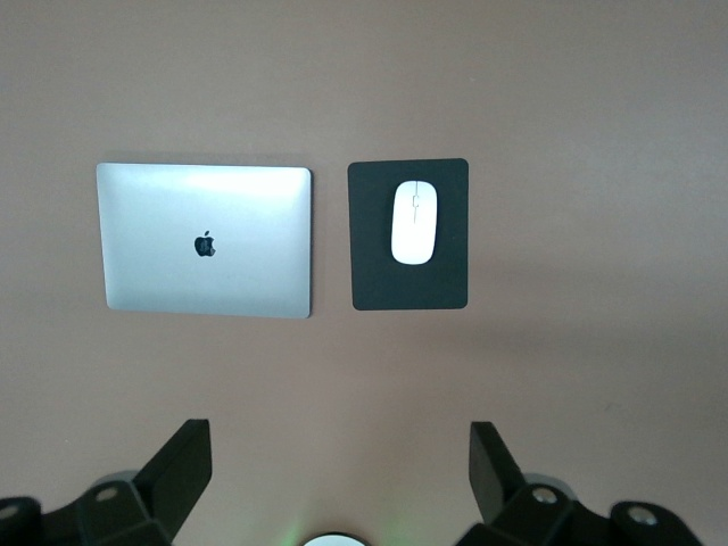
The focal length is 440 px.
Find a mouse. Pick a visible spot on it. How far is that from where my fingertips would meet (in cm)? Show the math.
Where the fingertips would meet: pixel (340, 444), depth ≈ 16.4 cm
Mouse: pixel (415, 198), depth ≈ 59.4 cm
Forward = object depth − fingertip depth = 59.4 − 16.4 = 43.0 cm
Right of the fingertips ≈ 7.5 cm
Down from the fingertips ≈ -16.9 cm
Straight-line distance = √(forward² + right² + down²) = √(43.0² + 7.5² + (-16.9)²) = 46.8 cm
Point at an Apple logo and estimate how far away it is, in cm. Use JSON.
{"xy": [203, 243], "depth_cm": 62.1}
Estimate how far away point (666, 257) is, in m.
0.607
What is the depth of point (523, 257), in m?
0.616
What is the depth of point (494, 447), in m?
0.129
